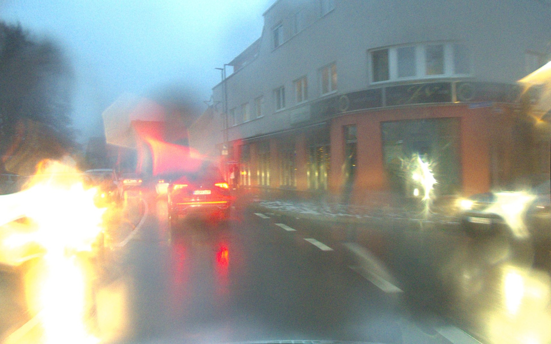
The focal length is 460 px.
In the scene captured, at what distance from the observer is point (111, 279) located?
21.7ft

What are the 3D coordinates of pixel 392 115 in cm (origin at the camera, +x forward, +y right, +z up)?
(1825, 442, 200)

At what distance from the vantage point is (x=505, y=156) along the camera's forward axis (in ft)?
60.7

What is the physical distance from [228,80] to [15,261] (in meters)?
30.0

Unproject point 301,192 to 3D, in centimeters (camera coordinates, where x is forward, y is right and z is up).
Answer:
(2455, 112, -116)

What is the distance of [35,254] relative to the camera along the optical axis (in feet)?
27.0

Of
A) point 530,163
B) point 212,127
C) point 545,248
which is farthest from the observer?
point 212,127

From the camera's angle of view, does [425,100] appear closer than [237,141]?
Yes

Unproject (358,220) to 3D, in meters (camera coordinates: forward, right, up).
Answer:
(13.80, 2.33, -1.45)

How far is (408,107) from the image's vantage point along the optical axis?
59.0ft

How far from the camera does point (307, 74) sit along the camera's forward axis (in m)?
23.3

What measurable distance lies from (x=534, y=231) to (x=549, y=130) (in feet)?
46.7

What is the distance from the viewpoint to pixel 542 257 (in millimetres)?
8313

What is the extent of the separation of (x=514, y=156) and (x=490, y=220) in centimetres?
938

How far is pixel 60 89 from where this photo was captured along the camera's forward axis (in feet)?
168

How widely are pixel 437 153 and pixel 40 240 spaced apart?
14.3 m

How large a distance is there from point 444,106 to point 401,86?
1.79 m

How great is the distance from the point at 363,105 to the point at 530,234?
10.8 metres

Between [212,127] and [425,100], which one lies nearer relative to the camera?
[425,100]

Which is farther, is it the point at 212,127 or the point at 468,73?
the point at 212,127

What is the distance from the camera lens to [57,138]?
4650 centimetres

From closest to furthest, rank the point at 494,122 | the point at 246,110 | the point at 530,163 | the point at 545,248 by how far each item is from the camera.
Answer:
the point at 545,248, the point at 494,122, the point at 530,163, the point at 246,110

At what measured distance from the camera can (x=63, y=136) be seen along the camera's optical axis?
4650 centimetres
